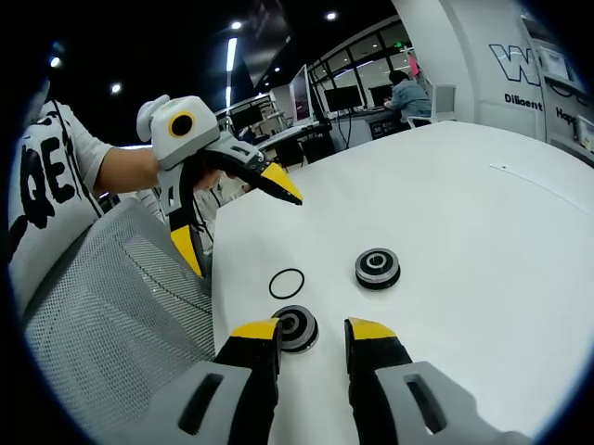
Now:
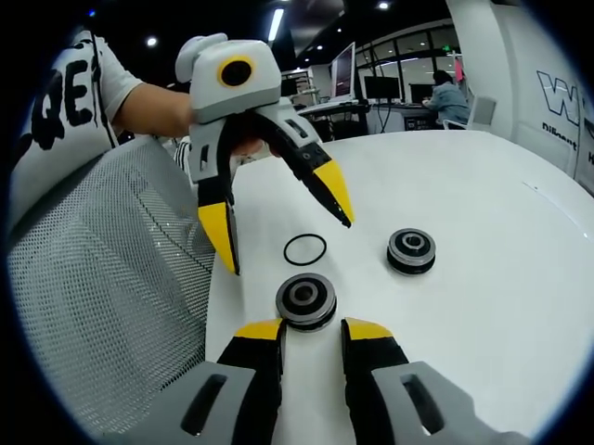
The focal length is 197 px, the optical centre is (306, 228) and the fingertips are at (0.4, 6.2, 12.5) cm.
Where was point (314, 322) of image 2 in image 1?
[298, 346]
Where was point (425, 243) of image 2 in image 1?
[387, 259]
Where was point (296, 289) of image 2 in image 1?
[282, 320]
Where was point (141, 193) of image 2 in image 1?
[136, 255]
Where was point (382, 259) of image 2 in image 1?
[353, 280]
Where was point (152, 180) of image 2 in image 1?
[143, 241]
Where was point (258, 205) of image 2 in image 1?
[241, 246]
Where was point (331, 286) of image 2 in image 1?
[310, 314]
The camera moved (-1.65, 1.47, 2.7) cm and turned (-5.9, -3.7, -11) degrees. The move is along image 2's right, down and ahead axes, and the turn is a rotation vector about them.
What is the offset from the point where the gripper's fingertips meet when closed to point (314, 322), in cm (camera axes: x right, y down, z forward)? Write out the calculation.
Match in image 1: (298, 346)
Lens distortion: too large to triangulate
Depth by eye ~ 11.5 cm
Right of the camera ~ 0.5 cm
Down from the camera ~ 6.0 cm
Offset = (right, down, depth) - fingertips = (0.5, 6.0, 11.5) - (0.4, 6.2, 12.5) = (0.1, -0.2, -1.0) cm
Between the fingers? yes
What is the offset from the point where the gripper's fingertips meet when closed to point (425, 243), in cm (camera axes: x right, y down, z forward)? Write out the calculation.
Match in image 1: (387, 259)
Lens distortion: too large to triangulate
Depth by eye ~ 14.0 cm
Right of the camera ~ 9.8 cm
Down from the camera ~ 1.3 cm
Offset = (right, down, depth) - fingertips = (9.8, 1.3, 14.0) - (0.4, 6.2, 12.5) = (9.4, -4.9, 1.5) cm
Between the fingers? no
